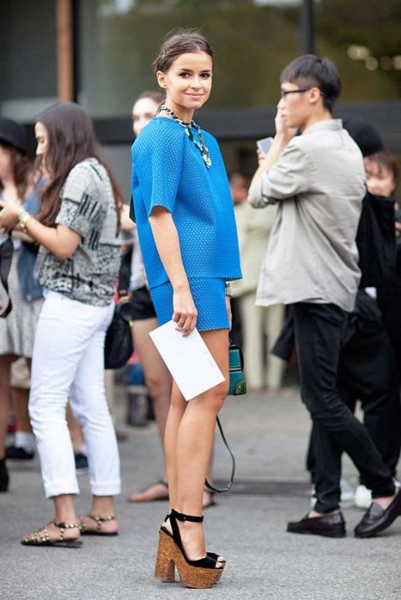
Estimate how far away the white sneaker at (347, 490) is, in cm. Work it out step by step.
Opposite edges: (344, 479), (345, 505)
Actual span parallel to the image plane ≈ 13.0 cm
Apparent span = √((345 − 344)² + (505 − 479)²) = 26 px
Focal length ≈ 2440 px
Distance from the camera = focal length × actual span ÷ apparent span = 2440 × 13.0 ÷ 26 = 1220.0 cm
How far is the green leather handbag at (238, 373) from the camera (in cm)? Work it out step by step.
Opposite edges: (236, 345), (236, 395)
Actual span parallel to the image plane ≈ 18.4 cm
Apparent span = 395 − 345 = 50 px
Distance from the camera = focal length × actual span ÷ apparent span = 2440 × 18.4 ÷ 50 = 897.9 cm
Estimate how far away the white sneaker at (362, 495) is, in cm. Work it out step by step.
Opposite edges: (362, 484), (362, 509)
Actual span parallel to the image plane ≈ 12.2 cm
Apparent span = 509 − 484 = 25 px
Distance from the camera = focal length × actual span ÷ apparent span = 2440 × 12.2 ÷ 25 = 1190.7 cm
